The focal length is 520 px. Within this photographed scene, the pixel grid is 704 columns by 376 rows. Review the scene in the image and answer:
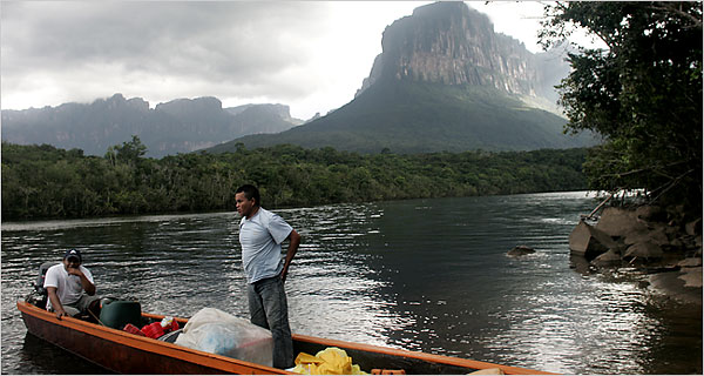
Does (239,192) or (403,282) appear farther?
(403,282)

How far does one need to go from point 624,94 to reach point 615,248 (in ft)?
20.9

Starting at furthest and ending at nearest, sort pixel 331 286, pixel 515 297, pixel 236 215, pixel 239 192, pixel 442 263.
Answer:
pixel 236 215 → pixel 442 263 → pixel 331 286 → pixel 515 297 → pixel 239 192

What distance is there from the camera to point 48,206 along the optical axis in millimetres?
67312

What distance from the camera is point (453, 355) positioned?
897 centimetres

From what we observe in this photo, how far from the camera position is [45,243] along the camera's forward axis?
100 feet

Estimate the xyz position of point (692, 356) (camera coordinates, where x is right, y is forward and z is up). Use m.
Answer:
(5.46, 8.40, -2.70)

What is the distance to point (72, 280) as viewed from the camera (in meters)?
9.20

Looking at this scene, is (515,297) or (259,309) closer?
(259,309)

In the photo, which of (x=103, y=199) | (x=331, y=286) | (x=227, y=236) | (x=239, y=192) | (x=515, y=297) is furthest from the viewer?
(x=103, y=199)

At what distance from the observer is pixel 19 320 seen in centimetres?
1223

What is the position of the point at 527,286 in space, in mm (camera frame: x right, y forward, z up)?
(4877, 14562, -2724)

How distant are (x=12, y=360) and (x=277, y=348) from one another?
5.88m

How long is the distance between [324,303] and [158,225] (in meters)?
35.1

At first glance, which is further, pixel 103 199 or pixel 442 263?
pixel 103 199

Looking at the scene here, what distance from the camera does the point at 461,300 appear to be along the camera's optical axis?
13109 millimetres

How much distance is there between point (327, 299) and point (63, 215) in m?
65.0

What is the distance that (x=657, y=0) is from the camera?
12344 millimetres

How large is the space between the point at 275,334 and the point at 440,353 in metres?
3.64

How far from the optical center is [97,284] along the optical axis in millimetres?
16688

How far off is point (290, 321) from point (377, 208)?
51.1m

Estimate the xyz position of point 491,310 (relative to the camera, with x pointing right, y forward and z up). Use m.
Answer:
(3.18, 11.97, -2.80)

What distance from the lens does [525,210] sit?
46.6m
